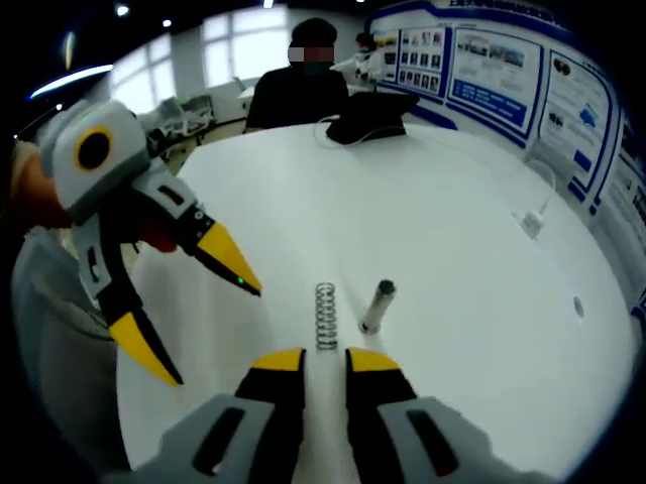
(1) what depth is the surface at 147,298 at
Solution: Close to 16.3 cm.
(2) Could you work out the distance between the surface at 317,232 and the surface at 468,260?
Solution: Straight line: 17.5 cm.
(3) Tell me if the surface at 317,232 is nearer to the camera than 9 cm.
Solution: no
